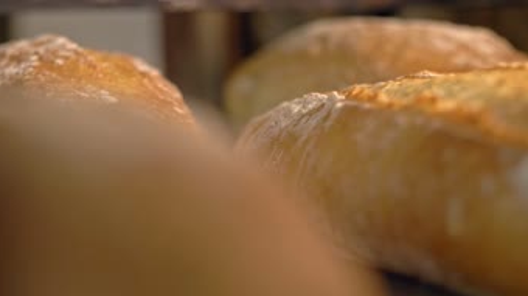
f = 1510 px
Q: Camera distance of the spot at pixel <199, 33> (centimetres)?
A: Roughly 125.6 cm
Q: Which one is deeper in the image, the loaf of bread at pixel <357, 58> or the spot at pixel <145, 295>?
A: The loaf of bread at pixel <357, 58>
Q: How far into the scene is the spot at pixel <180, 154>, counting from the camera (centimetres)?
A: Roughly 50.8 cm
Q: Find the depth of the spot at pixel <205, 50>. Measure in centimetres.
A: Roughly 126.1 cm
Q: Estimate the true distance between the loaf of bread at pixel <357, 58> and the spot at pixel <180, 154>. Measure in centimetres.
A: Roughly 45.1 cm
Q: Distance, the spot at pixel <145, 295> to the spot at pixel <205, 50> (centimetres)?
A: Roughly 78.4 cm
